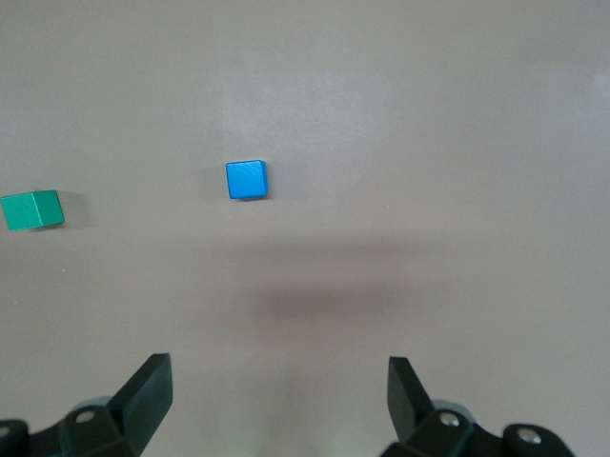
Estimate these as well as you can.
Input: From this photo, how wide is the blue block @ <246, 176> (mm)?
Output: Roughly 53 millimeters.
